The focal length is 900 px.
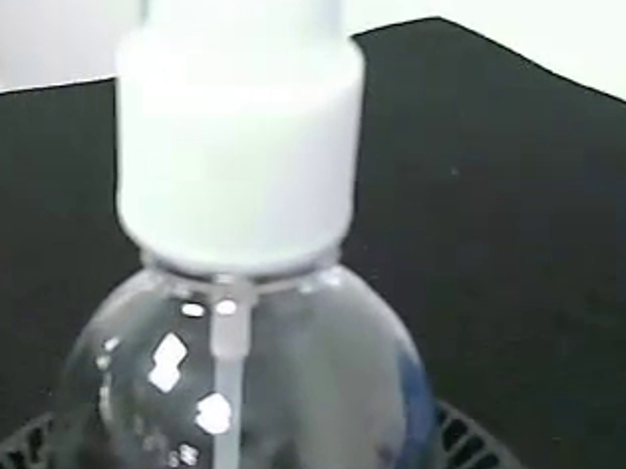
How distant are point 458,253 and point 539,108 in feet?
0.45

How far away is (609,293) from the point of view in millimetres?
280

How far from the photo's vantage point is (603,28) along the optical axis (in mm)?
505

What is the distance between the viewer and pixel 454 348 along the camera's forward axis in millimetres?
249

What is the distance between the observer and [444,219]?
311 millimetres

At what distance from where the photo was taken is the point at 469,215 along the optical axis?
316mm

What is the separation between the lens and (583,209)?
12.87 inches

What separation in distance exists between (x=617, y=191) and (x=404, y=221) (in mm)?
87

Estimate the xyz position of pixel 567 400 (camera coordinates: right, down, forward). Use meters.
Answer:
(0.064, 0.042, 0.235)

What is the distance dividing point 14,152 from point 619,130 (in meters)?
0.24

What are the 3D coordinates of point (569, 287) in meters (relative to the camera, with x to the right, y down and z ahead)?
(0.077, 0.016, 0.282)

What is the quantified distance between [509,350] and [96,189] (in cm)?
14.7

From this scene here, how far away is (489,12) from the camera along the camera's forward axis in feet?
1.87

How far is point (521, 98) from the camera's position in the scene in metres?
0.41

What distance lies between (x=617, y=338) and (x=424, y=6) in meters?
0.40

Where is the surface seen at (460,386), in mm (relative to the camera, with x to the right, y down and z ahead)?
(38, 39, 236)

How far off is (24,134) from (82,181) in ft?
0.16

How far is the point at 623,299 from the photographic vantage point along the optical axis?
27.9 cm
